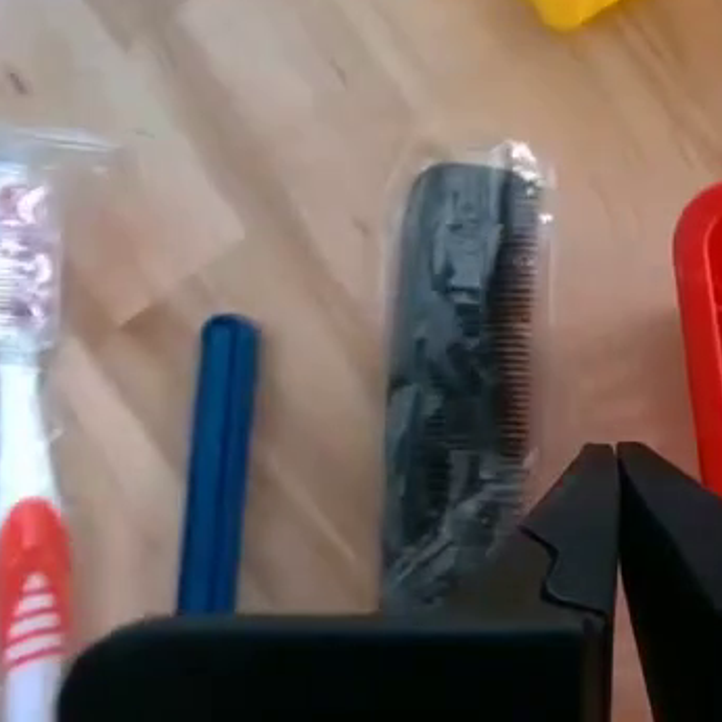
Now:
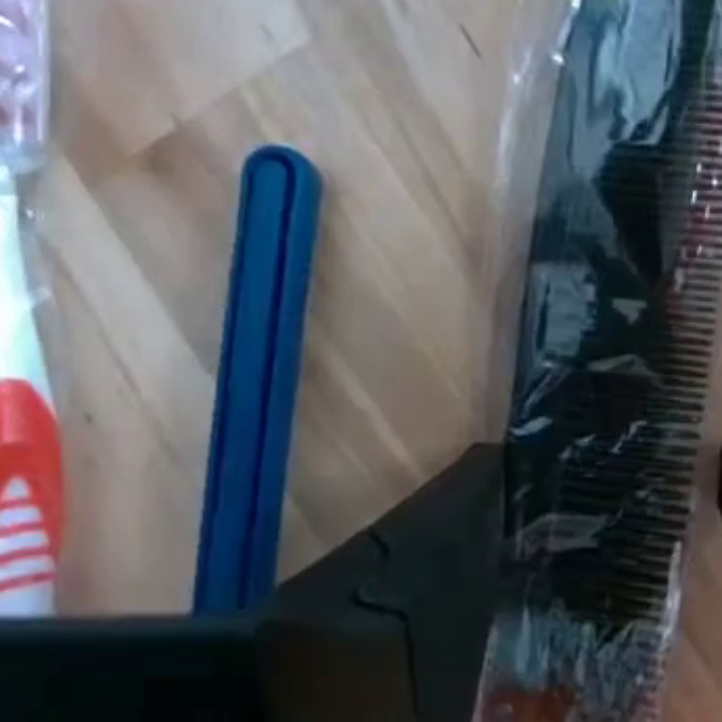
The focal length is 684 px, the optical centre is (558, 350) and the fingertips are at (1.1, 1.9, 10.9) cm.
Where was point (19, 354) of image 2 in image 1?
[39, 479]
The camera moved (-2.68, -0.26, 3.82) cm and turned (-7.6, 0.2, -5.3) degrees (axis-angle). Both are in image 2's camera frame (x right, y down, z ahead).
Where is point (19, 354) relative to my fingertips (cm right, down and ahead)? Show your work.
Same point in image 1: (39, 479)
Lens distortion: small, but there's too little parallax to triangulate reliably
Depth ≈ 10.1 cm
Right of the camera = (x - centre x) * depth / focal length = (19 - 558) * 10.1 / 684 = -8.0 cm
Down from the camera = (y - centre y) * depth / focal length = (354 - 350) * 10.1 / 684 = 0.1 cm
Offset = (right, down, depth) - fingertips = (-8.0, 0.1, 10.1) - (1.1, 1.9, 10.9) = (-9.1, -1.8, -0.8) cm
If I closed now, would that point be between the fingertips? no
